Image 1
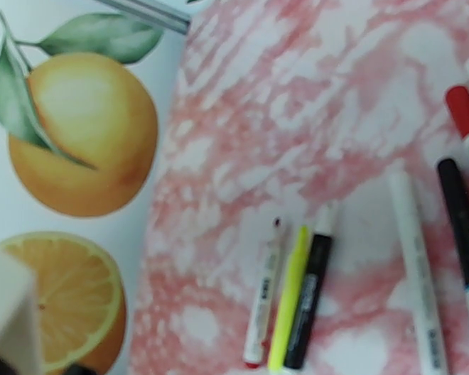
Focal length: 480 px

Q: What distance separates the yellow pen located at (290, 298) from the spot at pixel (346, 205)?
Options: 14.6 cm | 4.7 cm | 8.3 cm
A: 8.3 cm
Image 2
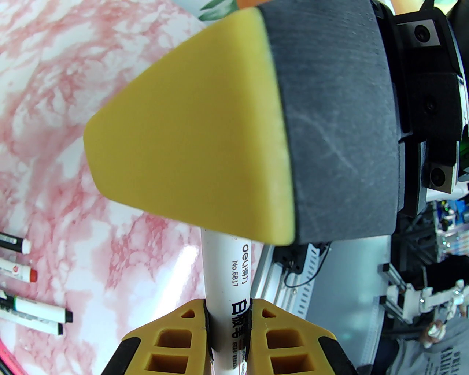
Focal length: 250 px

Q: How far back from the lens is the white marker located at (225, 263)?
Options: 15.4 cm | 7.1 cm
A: 7.1 cm
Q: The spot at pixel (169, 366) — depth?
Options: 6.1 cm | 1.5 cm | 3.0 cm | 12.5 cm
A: 6.1 cm
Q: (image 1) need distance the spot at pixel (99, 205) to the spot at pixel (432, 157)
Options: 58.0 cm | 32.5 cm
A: 58.0 cm
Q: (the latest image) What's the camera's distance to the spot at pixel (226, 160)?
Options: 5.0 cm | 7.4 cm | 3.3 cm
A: 3.3 cm
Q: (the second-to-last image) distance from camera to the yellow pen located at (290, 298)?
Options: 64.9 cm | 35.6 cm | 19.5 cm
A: 35.6 cm
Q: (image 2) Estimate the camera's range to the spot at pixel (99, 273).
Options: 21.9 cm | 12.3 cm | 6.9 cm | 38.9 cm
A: 21.9 cm
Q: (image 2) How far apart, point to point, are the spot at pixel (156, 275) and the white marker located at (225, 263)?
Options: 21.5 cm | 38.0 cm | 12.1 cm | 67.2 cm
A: 21.5 cm
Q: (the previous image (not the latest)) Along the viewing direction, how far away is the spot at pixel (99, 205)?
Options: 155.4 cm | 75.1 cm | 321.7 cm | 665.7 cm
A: 75.1 cm
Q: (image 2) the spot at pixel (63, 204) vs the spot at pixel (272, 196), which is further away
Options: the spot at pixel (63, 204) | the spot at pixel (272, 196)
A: the spot at pixel (63, 204)
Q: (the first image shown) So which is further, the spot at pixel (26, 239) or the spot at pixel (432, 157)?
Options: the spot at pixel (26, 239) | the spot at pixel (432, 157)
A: the spot at pixel (26, 239)
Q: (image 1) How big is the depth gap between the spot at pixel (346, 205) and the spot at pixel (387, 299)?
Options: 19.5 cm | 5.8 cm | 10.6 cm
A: 5.8 cm
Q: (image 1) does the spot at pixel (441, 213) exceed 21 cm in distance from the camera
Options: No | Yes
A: Yes
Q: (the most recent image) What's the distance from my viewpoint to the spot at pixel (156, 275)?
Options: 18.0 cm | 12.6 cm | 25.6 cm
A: 25.6 cm
